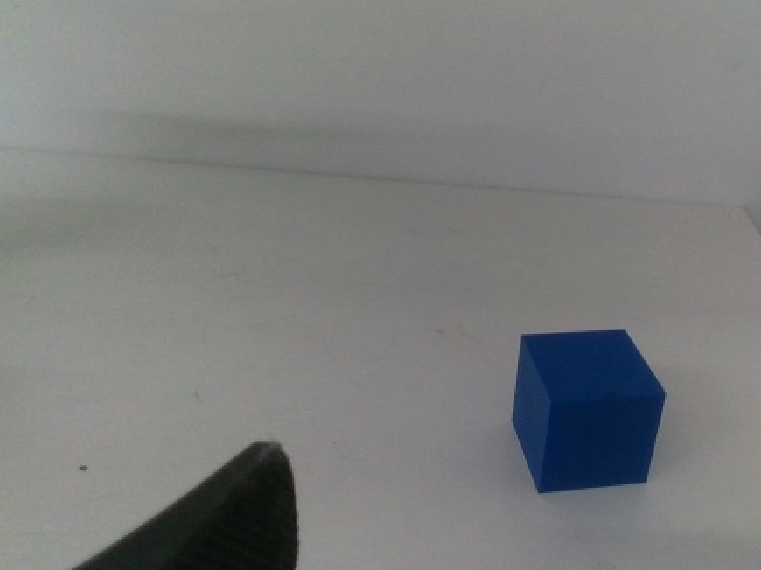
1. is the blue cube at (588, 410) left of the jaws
No.
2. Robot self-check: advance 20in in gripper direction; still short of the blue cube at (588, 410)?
No.
